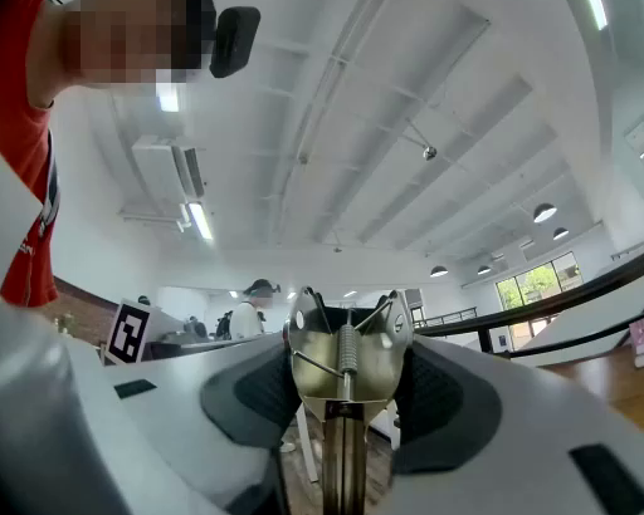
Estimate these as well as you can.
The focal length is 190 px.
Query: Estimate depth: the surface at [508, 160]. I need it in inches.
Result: Relative to the camera, the surface at [508, 160] sits at a depth of 99.6in.
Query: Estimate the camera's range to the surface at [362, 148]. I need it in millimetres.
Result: The surface at [362, 148] lies at roughly 2675mm from the camera.
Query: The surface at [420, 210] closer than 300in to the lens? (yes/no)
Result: yes
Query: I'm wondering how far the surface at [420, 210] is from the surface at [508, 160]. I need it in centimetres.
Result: The Euclidean distance from the surface at [508, 160] to the surface at [420, 210] measures 243.1cm.
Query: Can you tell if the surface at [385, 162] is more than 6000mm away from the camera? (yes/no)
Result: no
